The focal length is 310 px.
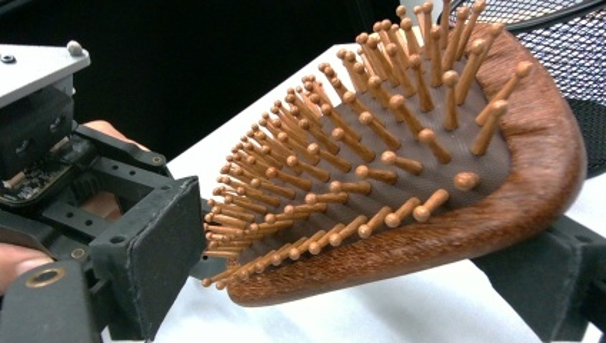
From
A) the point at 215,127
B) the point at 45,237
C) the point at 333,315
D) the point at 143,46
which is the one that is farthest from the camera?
the point at 215,127

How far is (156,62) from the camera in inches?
44.76

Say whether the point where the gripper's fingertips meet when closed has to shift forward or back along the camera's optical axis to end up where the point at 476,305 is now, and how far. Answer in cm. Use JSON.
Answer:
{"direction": "forward", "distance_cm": 3.1}

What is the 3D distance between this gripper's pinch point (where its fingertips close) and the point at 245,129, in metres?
0.351

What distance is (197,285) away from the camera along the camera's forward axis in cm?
23.4

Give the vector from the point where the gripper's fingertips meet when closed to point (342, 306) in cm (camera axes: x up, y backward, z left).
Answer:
(-6.9, -6.0, -1.4)

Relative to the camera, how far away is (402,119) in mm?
78

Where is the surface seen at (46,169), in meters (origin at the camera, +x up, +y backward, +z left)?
(0.001, -0.156, 0.129)

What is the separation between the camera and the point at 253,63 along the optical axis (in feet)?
4.462

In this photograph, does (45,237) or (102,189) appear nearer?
(45,237)

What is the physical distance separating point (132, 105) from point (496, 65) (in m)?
1.268

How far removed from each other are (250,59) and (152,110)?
46.4 centimetres

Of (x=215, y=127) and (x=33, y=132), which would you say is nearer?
(x=33, y=132)

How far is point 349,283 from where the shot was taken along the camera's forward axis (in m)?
0.083

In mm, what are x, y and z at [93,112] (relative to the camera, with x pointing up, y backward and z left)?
(205, -1072, 724)

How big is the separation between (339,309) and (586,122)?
0.163m

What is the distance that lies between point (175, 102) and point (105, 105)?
0.776 ft

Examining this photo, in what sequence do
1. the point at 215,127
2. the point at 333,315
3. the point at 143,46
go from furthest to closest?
the point at 215,127 > the point at 143,46 > the point at 333,315

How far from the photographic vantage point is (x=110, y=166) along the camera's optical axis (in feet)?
0.567

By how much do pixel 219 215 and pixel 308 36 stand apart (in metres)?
1.486

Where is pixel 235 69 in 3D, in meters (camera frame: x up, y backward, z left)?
(0.434, -1.321, 0.285)

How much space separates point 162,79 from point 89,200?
1128 millimetres

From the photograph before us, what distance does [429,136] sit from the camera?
63mm

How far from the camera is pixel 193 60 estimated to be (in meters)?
1.212

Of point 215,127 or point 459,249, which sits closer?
point 459,249

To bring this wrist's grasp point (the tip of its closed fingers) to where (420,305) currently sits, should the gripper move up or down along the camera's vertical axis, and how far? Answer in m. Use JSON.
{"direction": "down", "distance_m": 0.061}

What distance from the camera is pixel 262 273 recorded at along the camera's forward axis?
0.101m
